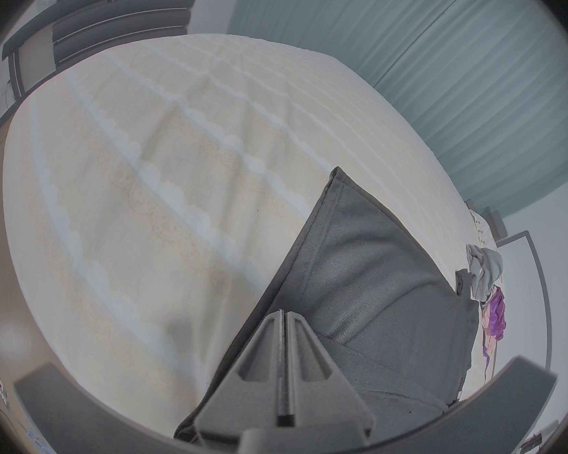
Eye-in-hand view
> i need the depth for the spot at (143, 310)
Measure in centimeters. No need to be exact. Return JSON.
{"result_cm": 8}
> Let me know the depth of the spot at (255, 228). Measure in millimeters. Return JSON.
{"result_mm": 131}
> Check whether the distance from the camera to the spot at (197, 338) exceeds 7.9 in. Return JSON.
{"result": false}
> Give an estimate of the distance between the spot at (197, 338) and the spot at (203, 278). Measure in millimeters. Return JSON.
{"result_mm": 38}
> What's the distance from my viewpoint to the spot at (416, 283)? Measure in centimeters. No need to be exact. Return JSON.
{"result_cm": 19}
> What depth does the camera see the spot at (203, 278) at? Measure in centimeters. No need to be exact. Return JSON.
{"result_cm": 10}
